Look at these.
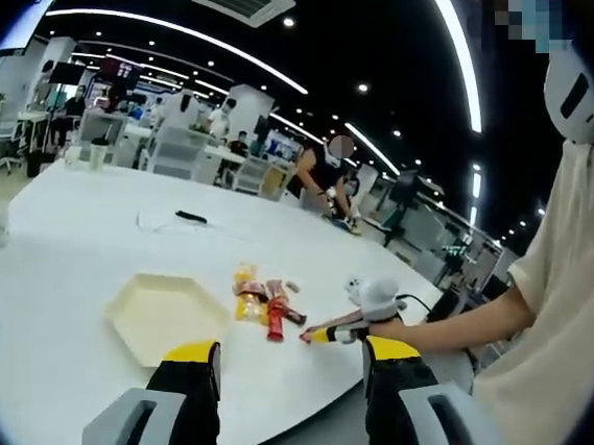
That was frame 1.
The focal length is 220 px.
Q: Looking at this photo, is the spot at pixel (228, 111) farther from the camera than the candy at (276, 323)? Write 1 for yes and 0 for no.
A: 1
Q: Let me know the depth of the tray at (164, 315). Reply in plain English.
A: Close to 12.2 inches.
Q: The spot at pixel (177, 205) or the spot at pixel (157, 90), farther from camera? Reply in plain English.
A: The spot at pixel (157, 90) is further away.
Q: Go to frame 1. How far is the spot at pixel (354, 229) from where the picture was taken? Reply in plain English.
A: The spot at pixel (354, 229) sits about 71.1 inches away.
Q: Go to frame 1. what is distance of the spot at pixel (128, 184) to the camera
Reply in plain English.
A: Approximately 27.9 inches.
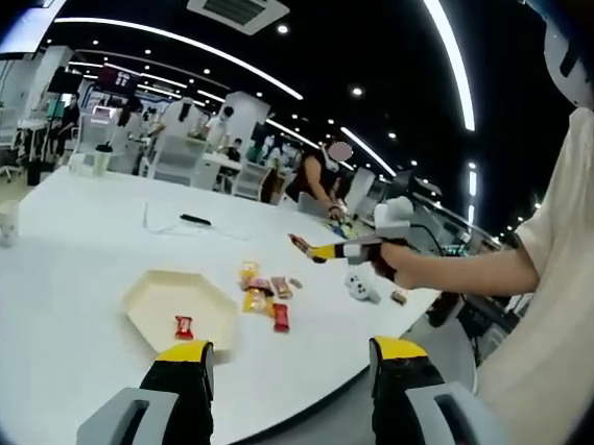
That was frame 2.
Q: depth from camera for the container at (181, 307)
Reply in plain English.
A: About 13.7 inches from the camera.
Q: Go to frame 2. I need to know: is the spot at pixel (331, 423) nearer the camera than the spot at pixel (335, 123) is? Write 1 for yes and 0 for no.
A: 1
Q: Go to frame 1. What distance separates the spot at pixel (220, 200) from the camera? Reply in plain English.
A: The camera is 40.9 inches from the spot at pixel (220, 200).
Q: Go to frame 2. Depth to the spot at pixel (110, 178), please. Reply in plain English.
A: Somewhere near 29.2 inches.
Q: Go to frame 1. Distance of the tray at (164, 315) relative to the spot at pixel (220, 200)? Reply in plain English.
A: Around 31.1 inches.
